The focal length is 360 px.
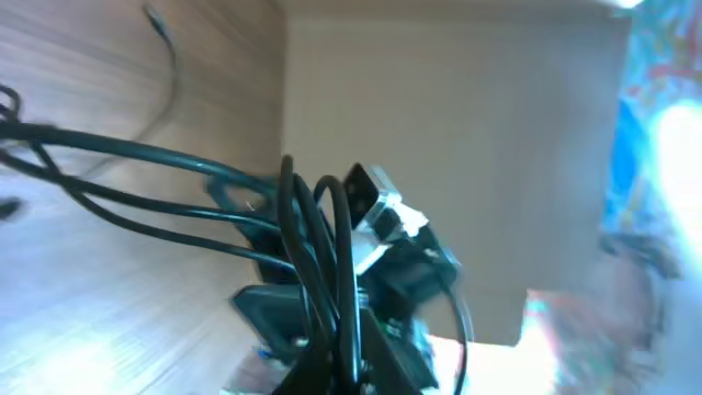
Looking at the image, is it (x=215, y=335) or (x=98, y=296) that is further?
(x=215, y=335)

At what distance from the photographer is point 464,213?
2.722 ft

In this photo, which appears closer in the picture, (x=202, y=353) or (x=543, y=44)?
(x=202, y=353)

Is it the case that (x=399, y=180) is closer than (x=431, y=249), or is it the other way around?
(x=431, y=249)

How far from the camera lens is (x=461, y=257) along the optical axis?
0.84 meters

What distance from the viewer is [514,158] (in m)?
0.80

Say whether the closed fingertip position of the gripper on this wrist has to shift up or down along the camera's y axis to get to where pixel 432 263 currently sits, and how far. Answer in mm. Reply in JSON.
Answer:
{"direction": "down", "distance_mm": 27}

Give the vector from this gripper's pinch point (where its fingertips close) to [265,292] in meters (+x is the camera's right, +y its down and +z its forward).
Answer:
(-0.047, 0.019, 0.105)

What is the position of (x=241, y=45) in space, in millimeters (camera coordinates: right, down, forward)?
(-196, -273, 632)

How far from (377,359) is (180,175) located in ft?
1.61

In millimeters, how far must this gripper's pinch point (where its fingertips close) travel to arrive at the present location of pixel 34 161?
333

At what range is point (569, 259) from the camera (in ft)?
2.64

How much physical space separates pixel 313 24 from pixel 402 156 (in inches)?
15.18

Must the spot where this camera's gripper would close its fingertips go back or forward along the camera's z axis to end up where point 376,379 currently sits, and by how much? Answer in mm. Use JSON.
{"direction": "back", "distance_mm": 37}

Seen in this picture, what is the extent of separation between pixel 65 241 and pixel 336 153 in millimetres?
620

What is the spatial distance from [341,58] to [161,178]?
0.56 meters

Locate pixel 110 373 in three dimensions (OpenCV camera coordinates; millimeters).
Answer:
(-269, 195, 392)

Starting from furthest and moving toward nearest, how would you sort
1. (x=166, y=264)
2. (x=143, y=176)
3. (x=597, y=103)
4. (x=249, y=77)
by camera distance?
(x=597, y=103), (x=249, y=77), (x=166, y=264), (x=143, y=176)

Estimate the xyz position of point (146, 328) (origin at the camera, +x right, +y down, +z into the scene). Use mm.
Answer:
(-259, 164, 445)

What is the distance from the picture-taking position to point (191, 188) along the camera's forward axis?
1.701 ft

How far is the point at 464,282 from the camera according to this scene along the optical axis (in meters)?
0.85

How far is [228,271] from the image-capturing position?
0.66m

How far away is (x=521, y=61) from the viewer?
0.78 m

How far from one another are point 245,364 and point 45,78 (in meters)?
0.67

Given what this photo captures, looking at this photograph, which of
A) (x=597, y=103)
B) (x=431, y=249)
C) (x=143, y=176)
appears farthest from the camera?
(x=597, y=103)

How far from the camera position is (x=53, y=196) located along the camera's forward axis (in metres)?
0.31

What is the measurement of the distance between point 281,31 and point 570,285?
2.905 feet
